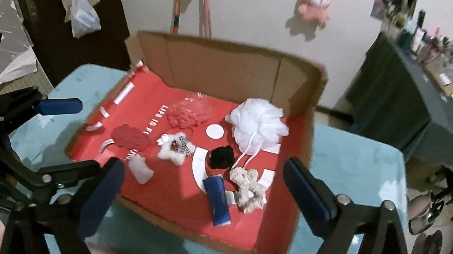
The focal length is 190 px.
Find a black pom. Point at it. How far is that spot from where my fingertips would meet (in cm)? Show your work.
Where the fingertips would meet: pixel (204, 157), depth: about 12.9 cm
Black pom: pixel (221, 156), depth: about 28.0 cm
Ahead = object depth - fingertip depth = 28.0 - 12.9 = 15.1 cm
Right of the fingertips: about 2.7 cm
Down from the fingertips: about 4.2 cm
Distance = sqrt(ahead^2 + right^2 + down^2) = sqrt(15.1^2 + 2.7^2 + 4.2^2) = 15.9 cm
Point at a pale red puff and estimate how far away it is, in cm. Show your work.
Location: (190, 112)
Edge pixels: (169, 122), (209, 102)
Size in the image = sqrt((209 - 169)^2 + (122 - 102)^2) = 45 px
Physical size: about 8.0 cm
Distance from the camera = focal length * physical size / size in the image = 190 * 8.0 / 45 = 33.8 cm
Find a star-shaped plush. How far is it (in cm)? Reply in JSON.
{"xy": [175, 148], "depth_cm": 30.9}
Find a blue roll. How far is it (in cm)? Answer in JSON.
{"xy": [218, 200], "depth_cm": 24.2}
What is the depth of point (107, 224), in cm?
23.2
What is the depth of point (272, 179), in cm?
27.4
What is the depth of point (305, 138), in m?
0.261
